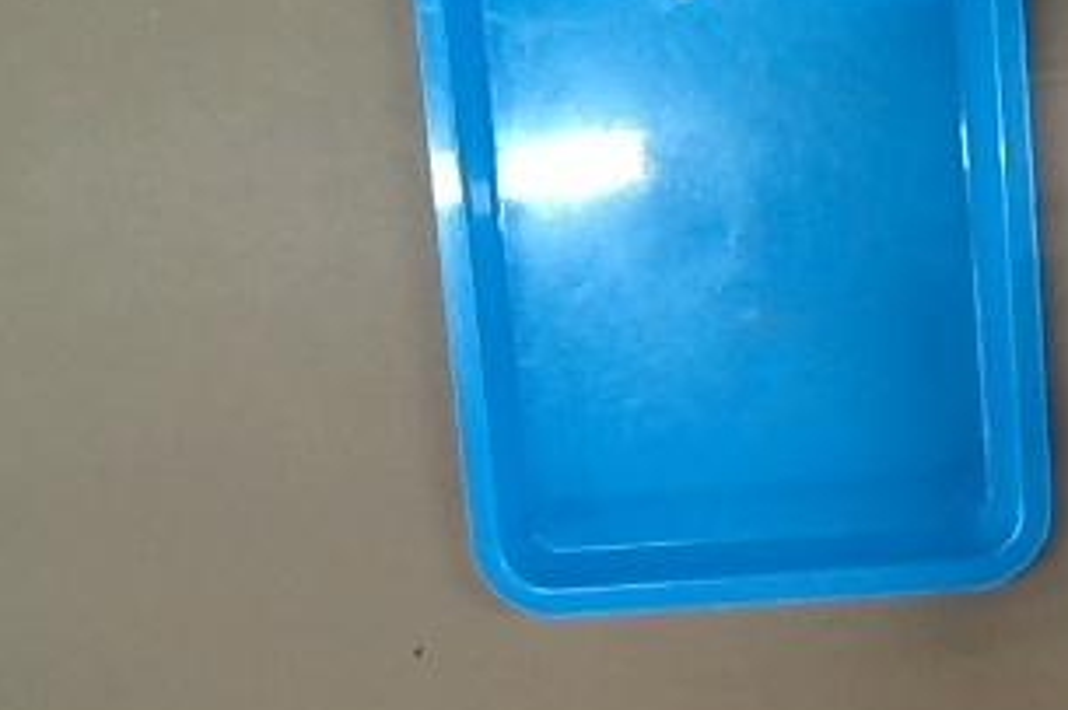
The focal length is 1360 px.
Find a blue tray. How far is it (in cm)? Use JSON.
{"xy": [733, 138], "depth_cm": 61.9}
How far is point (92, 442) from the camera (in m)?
0.652
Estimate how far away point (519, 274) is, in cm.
63.1
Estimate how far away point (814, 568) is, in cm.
62.4
